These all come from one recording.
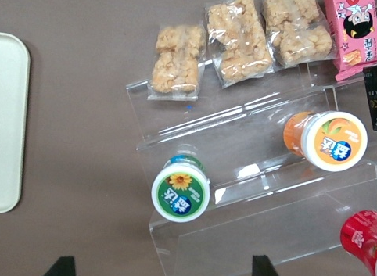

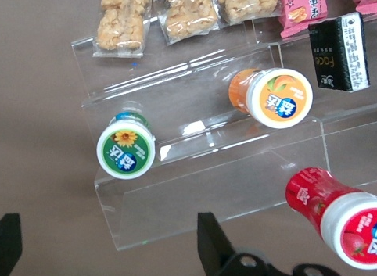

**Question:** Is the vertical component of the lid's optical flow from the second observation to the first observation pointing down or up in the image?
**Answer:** down

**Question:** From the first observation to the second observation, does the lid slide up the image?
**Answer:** yes

